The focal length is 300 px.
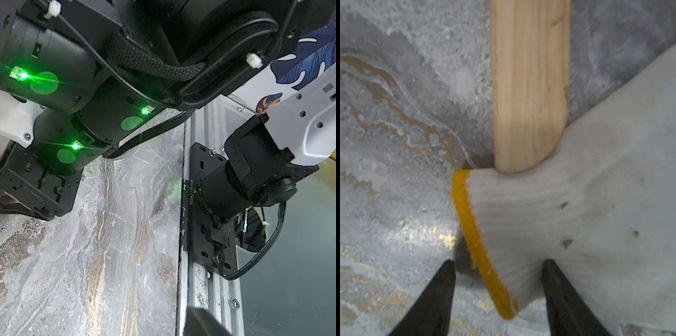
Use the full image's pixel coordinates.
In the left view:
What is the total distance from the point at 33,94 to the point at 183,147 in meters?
0.393

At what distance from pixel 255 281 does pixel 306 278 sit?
0.105 metres

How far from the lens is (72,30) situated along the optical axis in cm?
14.5

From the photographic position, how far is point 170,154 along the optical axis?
1.673 feet

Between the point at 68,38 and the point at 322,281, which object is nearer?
the point at 68,38

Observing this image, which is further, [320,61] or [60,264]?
[320,61]

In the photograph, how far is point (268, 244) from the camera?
45.4cm

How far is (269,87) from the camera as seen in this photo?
0.735 m

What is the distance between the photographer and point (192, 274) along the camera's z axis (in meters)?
0.407

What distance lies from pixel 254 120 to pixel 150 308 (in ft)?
0.825

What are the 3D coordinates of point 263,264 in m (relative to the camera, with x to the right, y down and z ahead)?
(0.126, 0.128, 0.494)

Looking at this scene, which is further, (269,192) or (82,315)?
(269,192)

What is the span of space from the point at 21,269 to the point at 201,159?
340 mm

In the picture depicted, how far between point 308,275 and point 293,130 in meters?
0.253

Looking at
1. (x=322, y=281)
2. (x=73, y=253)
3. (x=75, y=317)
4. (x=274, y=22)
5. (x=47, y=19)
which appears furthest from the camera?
(x=322, y=281)

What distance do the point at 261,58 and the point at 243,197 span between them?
0.267 m

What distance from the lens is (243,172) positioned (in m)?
0.426

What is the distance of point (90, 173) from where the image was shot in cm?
39.0

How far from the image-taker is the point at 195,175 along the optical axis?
0.504 meters

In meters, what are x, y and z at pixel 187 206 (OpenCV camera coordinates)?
(0.023, 0.051, 0.468)

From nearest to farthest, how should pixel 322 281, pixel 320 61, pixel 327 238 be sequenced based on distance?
pixel 322 281 < pixel 327 238 < pixel 320 61

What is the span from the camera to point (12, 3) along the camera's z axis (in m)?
0.134

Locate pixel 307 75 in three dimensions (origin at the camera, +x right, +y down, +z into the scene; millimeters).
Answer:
(267, -179, 713)
